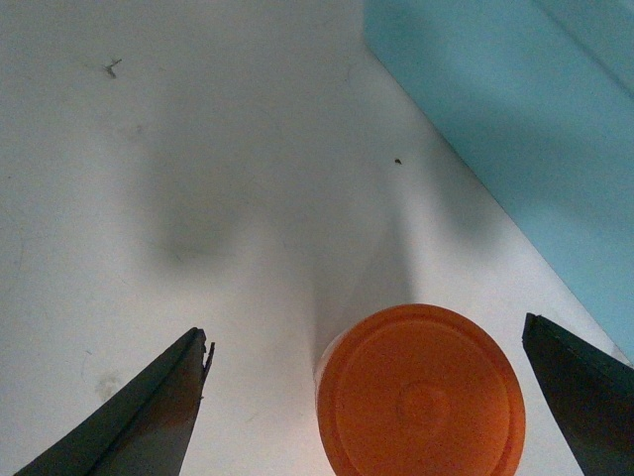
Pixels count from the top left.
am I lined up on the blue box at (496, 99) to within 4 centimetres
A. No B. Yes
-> A
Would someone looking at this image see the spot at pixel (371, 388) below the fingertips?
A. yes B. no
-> A
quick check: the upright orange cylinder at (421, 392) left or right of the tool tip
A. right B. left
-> A
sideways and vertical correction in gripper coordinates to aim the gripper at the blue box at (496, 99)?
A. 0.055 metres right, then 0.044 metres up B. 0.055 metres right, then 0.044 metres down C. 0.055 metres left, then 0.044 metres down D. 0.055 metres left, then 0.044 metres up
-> A
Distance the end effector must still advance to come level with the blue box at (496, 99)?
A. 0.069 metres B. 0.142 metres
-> A
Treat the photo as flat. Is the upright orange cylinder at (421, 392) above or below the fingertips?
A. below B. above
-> A
